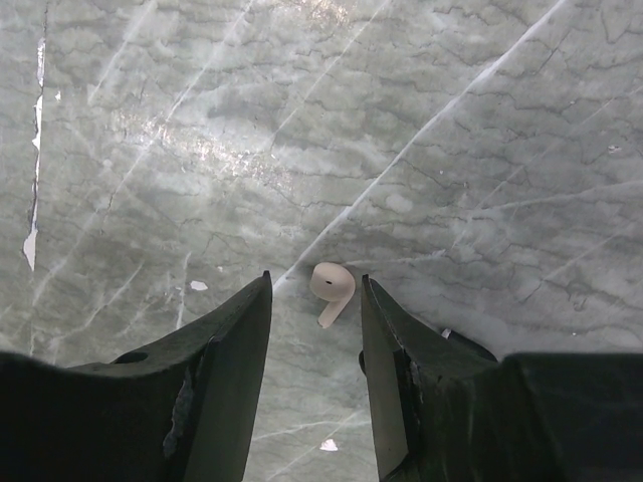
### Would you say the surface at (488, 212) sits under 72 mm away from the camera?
Nope.

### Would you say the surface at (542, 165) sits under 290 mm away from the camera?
Yep.

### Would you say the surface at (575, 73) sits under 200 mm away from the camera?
Yep.

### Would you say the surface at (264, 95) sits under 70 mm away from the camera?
Nope.

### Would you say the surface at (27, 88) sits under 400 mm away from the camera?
Yep.

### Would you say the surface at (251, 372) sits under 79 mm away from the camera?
Nope.

